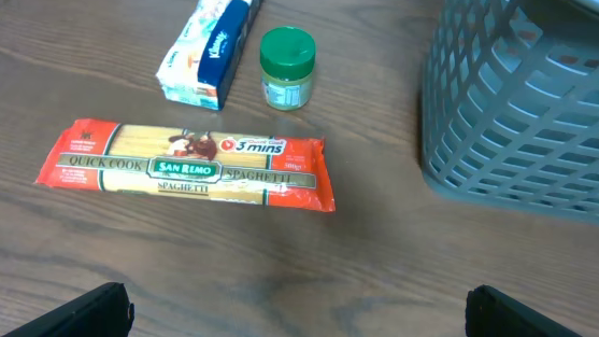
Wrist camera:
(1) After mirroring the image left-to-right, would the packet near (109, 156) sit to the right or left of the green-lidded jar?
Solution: right
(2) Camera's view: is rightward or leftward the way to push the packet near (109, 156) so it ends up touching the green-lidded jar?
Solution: rightward
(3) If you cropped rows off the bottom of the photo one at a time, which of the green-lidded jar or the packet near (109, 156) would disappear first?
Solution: the packet
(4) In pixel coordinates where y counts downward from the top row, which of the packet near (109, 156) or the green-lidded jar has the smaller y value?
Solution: the green-lidded jar
